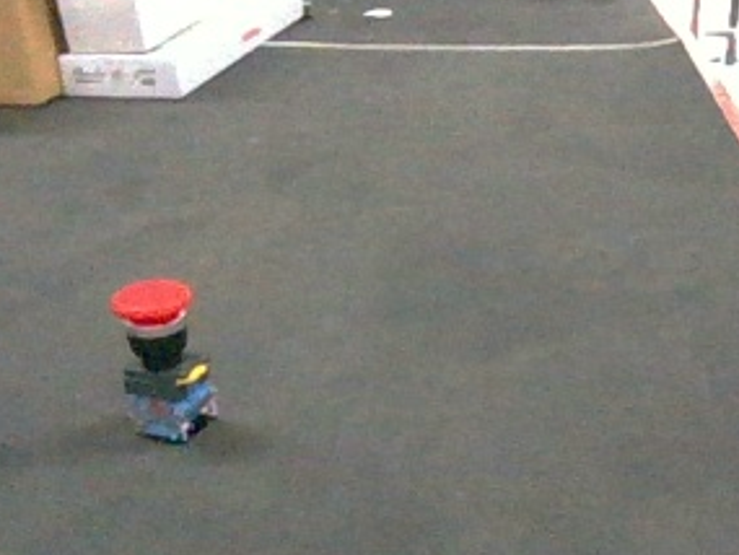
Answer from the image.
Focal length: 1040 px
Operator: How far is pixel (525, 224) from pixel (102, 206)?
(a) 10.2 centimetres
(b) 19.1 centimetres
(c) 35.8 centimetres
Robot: c
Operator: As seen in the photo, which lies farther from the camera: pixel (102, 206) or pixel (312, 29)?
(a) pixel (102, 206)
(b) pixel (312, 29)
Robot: b
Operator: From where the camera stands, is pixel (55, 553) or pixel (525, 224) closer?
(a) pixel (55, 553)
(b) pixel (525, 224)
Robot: a
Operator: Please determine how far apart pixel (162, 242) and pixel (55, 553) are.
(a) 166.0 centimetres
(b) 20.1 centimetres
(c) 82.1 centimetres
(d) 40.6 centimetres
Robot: d
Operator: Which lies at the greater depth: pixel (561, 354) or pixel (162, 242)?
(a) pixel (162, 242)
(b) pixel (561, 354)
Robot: a
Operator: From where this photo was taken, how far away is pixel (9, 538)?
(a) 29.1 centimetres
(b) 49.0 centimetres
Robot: b
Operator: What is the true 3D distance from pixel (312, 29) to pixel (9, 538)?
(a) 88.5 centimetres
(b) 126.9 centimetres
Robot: b
